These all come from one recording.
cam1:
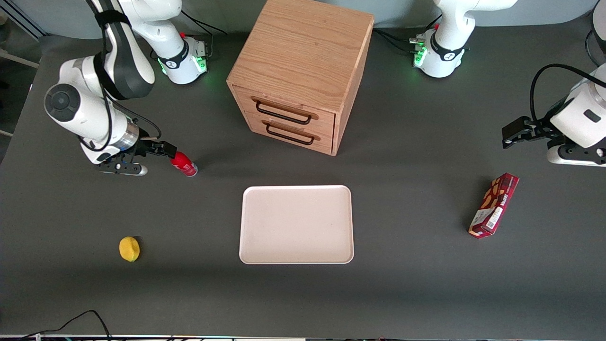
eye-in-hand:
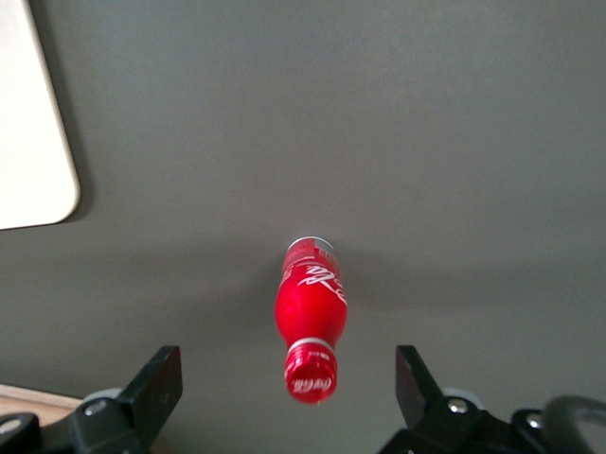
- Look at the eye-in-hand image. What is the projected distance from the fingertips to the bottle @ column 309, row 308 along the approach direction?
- 59 millimeters
